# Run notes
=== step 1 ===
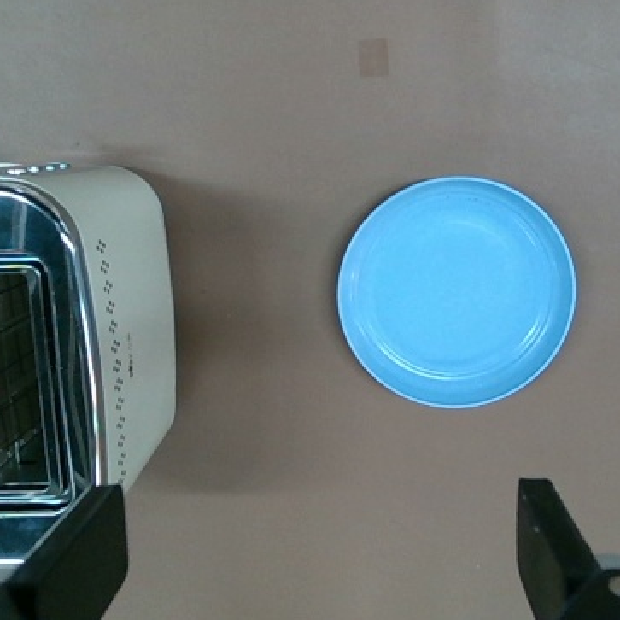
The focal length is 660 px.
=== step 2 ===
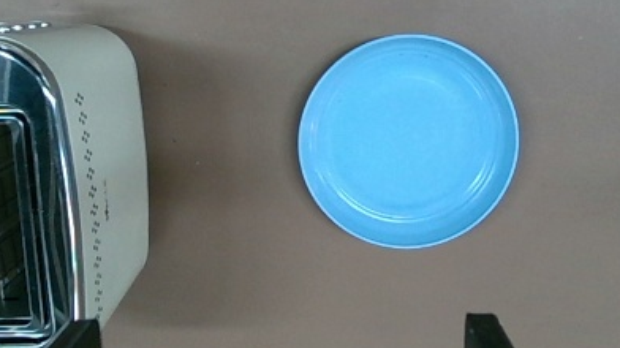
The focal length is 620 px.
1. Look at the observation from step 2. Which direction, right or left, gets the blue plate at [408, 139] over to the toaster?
Left.
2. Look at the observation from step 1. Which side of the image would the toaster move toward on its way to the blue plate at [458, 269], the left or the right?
Right.
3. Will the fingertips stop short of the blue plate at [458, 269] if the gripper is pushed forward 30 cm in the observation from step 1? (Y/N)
Y.
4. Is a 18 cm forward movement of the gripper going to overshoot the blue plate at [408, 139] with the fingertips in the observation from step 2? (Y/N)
N.
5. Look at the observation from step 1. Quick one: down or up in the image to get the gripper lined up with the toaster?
Up.
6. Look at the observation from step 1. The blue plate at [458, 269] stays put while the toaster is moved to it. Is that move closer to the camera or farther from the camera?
Farther.
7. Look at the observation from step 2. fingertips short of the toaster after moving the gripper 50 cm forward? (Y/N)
N.
